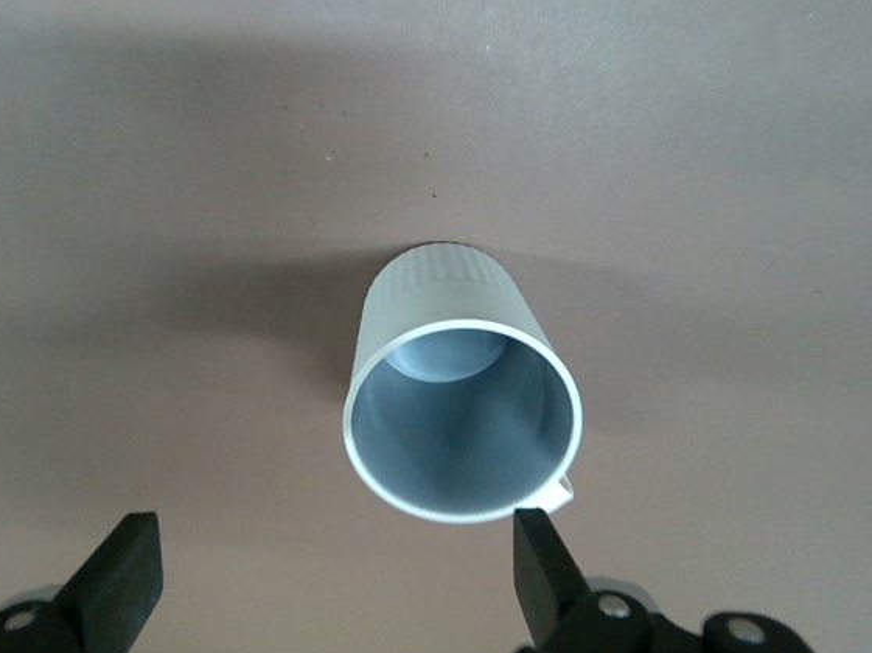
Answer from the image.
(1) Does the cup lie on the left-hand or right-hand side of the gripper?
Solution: Relative to the gripper, the cup is on the right.
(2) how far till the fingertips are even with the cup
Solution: Only counting the approach direction, the cup is forward of the fingertip plane by 11.5 centimetres.
